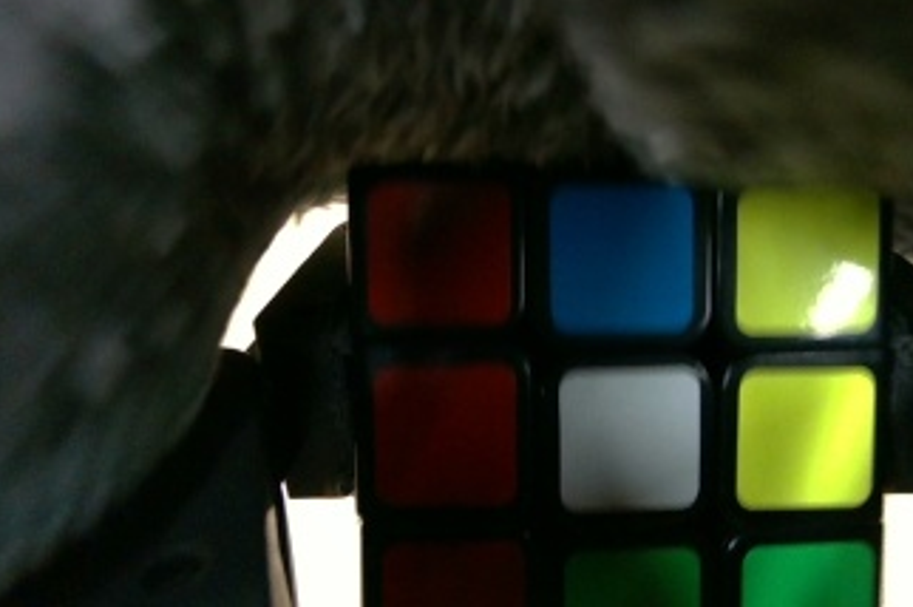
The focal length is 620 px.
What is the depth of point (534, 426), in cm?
7.0
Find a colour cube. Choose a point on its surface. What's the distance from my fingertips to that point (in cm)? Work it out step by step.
Where the fingertips would meet: at (602, 277), depth ≈ 11.2 cm
Colour cube: at (625, 378), depth ≈ 7.0 cm
Ahead = object depth − fingertip depth = 7.0 − 11.2 = -4.2 cm
Right of the fingertips ≈ -0.1 cm
Down from the fingertips ≈ 1.1 cm
Distance = √(ahead² + right² + down²) = √((-4.2)² + (-0.1)² + 1.1²) = 4.3 cm
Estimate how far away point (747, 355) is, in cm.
7.0
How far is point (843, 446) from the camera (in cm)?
7.2
